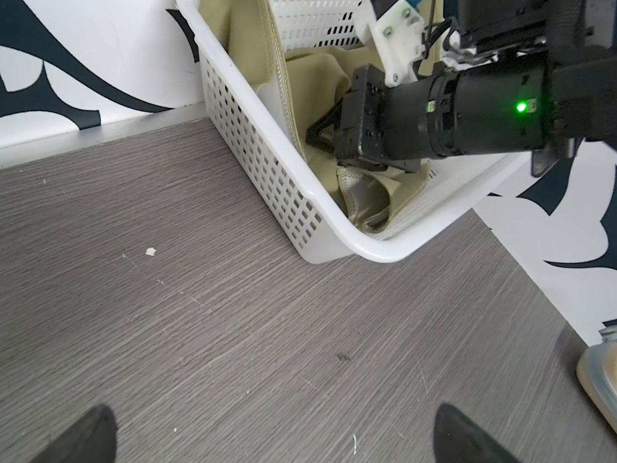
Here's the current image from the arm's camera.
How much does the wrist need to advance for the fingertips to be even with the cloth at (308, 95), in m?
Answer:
0.286 metres
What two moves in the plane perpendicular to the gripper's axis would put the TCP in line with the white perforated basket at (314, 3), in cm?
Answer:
Right by 5.7 centimetres, up by 14.2 centimetres
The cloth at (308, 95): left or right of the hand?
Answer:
Right
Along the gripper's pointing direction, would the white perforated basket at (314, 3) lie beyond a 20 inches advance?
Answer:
Nope
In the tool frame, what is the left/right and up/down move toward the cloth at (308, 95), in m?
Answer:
Right by 0.044 metres, up by 0.060 metres
